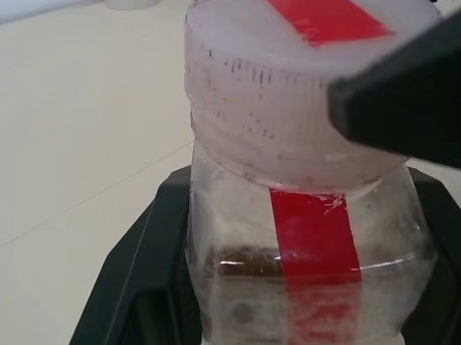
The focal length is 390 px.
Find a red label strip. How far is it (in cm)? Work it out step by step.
Pixel: (321, 262)
Edges: (286, 281), (359, 273)
Apparent size = √((359 - 286)² + (281 - 273)²) = 73 px
Physical size ≈ 1.1 cm
Distance = focal length · physical size / apparent size = 390 · 1.1 / 73 = 5.9 cm
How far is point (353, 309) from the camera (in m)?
0.061
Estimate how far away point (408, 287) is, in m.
0.061
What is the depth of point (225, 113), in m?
0.058
